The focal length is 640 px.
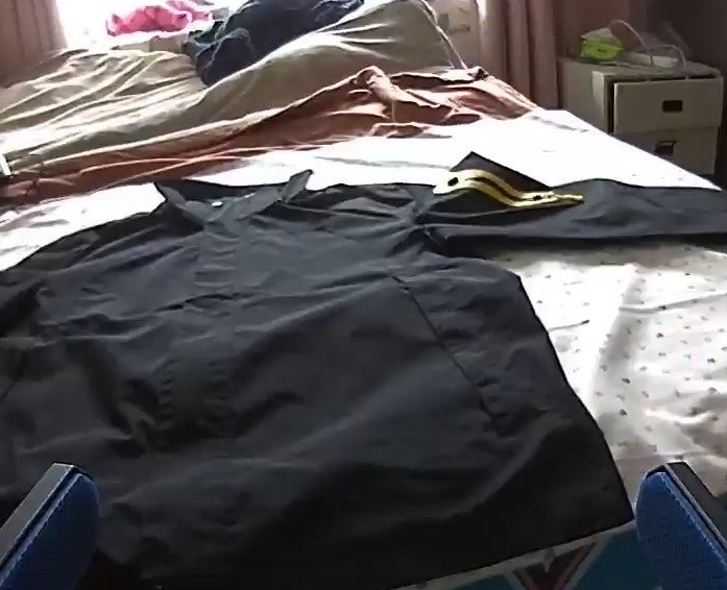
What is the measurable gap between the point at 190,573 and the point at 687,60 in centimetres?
193.0

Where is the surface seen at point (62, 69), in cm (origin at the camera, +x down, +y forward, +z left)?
(-62.7, 157.3, 84.0)

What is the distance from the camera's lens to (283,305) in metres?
0.578

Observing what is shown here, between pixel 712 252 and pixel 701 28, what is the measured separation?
4.652ft

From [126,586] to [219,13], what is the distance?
6.619 feet

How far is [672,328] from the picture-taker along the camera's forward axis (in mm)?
526

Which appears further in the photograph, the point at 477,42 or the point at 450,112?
the point at 477,42

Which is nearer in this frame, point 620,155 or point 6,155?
point 620,155

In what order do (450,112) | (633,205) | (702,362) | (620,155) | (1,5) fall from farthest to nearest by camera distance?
(1,5), (450,112), (620,155), (633,205), (702,362)

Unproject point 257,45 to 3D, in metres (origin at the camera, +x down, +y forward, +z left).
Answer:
(-0.593, 1.434, 0.253)

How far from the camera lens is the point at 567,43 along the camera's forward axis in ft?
5.817

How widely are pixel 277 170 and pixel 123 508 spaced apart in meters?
0.741

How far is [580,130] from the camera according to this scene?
102.9 centimetres

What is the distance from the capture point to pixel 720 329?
52.0 centimetres

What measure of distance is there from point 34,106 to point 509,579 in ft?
5.076

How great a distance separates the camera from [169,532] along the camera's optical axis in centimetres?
34.1

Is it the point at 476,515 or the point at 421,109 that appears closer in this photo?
the point at 476,515

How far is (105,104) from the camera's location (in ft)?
4.836

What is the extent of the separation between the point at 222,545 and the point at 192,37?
178.6 cm

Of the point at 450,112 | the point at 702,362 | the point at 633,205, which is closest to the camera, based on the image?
the point at 702,362

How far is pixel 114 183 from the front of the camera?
1.070m

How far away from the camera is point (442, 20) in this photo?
1852 mm

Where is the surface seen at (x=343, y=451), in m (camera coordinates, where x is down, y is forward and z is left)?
(0.098, 0.395, 0.012)
